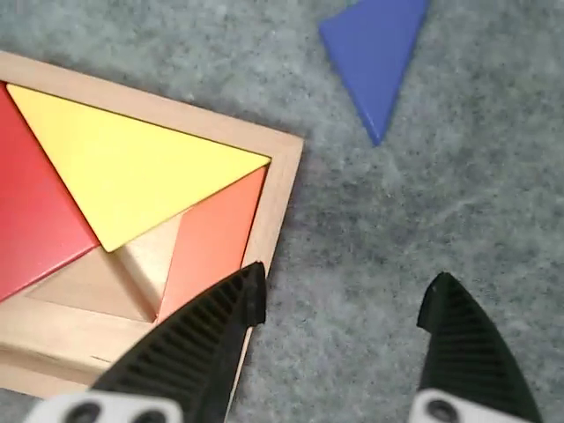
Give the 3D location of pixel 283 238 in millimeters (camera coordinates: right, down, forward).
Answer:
(2, 13, 161)

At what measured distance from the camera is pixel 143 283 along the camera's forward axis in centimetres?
15.9

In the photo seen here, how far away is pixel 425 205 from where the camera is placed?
0.159 meters

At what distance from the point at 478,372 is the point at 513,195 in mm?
99

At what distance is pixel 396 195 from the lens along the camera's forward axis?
6.23 inches

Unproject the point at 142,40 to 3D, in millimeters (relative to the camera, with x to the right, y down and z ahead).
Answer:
(-52, -64, 154)

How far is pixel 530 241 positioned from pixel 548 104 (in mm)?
54

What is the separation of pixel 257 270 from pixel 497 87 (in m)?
0.117

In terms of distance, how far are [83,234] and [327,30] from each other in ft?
0.387

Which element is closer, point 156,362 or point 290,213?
point 156,362

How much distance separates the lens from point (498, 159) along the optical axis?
6.20 inches

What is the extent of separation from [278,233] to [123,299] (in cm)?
6.5

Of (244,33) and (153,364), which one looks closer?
(153,364)

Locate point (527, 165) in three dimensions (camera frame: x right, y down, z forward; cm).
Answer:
(9.8, -1.6, 15.8)

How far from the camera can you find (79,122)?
148 millimetres

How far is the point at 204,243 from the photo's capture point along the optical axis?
155 millimetres

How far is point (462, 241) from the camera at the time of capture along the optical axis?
16.0 centimetres

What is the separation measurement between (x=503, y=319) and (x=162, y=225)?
0.141m

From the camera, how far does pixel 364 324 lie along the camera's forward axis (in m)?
0.162

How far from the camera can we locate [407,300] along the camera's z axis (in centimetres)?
16.1
